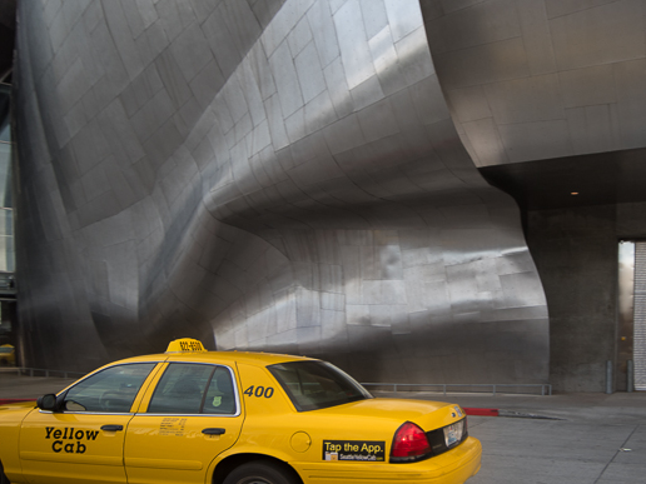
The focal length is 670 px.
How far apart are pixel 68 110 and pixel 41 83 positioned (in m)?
2.29

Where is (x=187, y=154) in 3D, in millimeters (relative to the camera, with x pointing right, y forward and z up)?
(-3246, 16985, 2169)

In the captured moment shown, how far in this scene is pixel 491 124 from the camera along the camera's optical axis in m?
12.6

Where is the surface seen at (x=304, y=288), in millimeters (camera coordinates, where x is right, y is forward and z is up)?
(-381, 16540, -1095)

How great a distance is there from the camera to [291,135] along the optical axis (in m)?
13.3

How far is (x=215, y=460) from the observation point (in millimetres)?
5073

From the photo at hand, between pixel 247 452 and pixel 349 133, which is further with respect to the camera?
pixel 349 133

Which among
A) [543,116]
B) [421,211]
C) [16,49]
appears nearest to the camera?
[543,116]

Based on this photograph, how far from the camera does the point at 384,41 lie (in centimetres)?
1099

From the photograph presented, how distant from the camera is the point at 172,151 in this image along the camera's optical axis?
1734 cm

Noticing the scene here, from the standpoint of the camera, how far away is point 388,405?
521 centimetres

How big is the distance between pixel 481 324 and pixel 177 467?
10.5 metres

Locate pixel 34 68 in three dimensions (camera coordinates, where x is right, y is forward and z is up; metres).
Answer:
(-8.97, 22.47, 5.55)

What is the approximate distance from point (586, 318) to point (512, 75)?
330 inches

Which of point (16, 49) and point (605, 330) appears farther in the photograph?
point (16, 49)

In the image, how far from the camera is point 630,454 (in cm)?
775

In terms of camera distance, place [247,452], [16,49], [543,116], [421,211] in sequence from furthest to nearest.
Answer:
1. [16,49]
2. [421,211]
3. [543,116]
4. [247,452]

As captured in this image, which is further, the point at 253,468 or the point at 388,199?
the point at 388,199

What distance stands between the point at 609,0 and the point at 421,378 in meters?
9.26

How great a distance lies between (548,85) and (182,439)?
30.1 feet

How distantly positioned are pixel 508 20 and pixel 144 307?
12.5m

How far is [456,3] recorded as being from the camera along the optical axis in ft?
36.2

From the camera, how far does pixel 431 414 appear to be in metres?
4.88
